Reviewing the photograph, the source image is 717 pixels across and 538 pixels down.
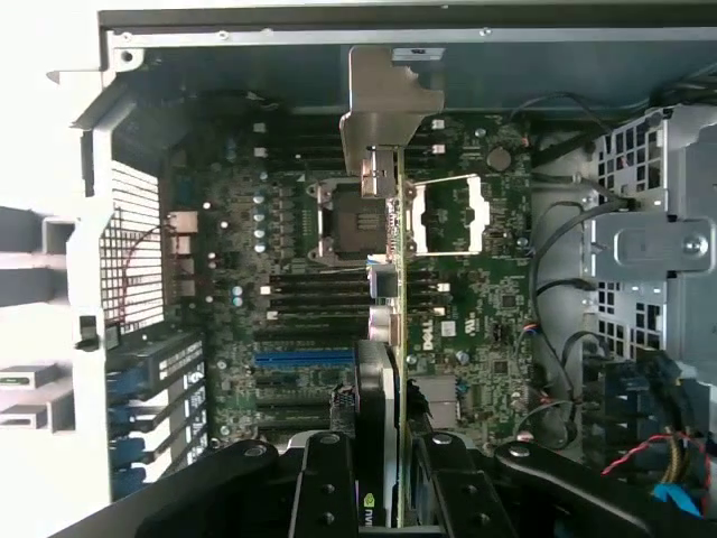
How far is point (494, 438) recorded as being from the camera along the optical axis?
15.38 inches

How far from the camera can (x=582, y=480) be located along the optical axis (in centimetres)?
8.8

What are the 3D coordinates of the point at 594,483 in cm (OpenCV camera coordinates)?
(4.7, 4.2, 8.6)

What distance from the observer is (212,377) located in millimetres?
386

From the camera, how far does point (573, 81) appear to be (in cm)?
31.1

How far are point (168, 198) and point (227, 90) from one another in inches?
3.98

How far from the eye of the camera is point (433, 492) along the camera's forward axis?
0.085 meters

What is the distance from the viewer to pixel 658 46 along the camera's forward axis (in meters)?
0.256

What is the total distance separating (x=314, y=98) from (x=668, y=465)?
1.234 ft

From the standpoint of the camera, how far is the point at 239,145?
0.375 m

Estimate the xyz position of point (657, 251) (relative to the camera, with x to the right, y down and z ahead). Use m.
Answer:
(0.209, -0.016, 0.305)

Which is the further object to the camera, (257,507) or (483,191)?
(483,191)

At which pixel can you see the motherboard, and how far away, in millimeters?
(471, 291), 385 millimeters

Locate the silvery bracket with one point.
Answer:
(381, 112)

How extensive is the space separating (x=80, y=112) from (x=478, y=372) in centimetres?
34.5

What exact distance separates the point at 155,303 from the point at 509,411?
1.017 ft

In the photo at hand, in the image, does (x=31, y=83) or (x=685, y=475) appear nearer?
(x=685, y=475)

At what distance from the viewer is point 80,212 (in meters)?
0.242

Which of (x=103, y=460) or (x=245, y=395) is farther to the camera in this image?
(x=245, y=395)

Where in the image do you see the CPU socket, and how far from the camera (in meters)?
(342, 219), 0.379 meters

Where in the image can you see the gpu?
[392, 281]
